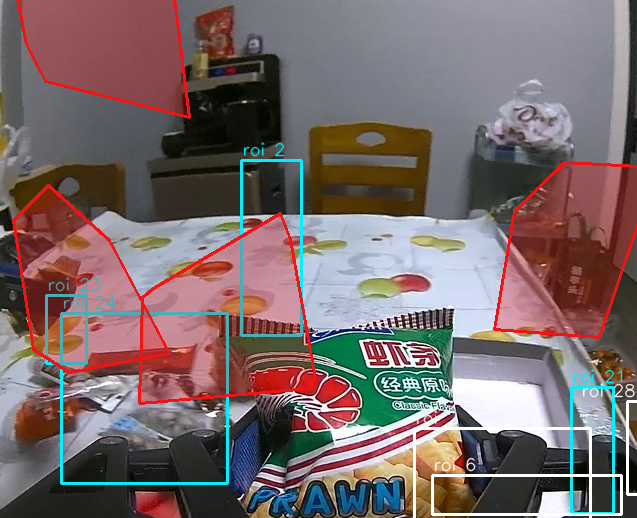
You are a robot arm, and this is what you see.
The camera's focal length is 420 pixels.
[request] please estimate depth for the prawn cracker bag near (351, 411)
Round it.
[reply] around 0.11 m
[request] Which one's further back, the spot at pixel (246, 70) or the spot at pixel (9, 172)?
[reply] the spot at pixel (246, 70)
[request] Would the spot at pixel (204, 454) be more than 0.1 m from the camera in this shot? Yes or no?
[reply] no
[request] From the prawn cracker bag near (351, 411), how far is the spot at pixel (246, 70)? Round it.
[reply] around 1.57 m
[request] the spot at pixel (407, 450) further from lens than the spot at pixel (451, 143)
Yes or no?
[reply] no
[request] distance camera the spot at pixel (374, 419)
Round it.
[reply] around 0.10 m
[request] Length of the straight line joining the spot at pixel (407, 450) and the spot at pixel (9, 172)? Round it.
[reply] around 1.11 m
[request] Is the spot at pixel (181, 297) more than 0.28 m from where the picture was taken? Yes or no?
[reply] yes
